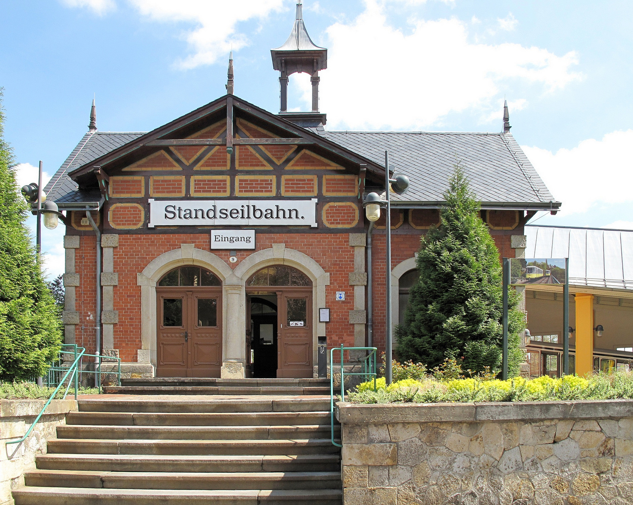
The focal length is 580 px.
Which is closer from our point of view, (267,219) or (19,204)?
(19,204)

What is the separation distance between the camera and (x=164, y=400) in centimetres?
922

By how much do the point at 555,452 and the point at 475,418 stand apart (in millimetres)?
1084

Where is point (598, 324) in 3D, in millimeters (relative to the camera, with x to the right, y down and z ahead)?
(8543, 2189, 17531)

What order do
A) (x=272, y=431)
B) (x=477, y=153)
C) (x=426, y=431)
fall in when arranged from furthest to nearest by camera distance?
(x=477, y=153), (x=272, y=431), (x=426, y=431)

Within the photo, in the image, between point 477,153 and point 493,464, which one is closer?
point 493,464

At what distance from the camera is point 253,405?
348 inches

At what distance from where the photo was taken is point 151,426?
28.0 ft

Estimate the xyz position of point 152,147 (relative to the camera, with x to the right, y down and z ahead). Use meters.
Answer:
(-3.52, -2.25, 12.44)

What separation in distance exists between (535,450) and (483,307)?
13.3 ft

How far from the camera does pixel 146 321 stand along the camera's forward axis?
12305mm

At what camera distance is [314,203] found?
1241 cm

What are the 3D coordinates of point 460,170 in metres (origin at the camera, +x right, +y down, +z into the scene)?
(3.05, -1.73, 12.29)

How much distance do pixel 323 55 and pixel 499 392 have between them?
10924 millimetres

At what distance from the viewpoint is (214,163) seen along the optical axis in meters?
12.5

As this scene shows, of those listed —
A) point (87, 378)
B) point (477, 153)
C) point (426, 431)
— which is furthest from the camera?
point (477, 153)

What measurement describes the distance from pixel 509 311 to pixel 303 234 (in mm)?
4461

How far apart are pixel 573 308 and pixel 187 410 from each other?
44.3 ft

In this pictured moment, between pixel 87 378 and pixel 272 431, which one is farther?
pixel 87 378

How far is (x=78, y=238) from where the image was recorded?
40.9 ft

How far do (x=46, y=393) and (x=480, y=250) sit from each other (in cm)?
792

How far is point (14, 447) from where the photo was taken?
24.1ft

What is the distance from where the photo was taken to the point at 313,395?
413 inches
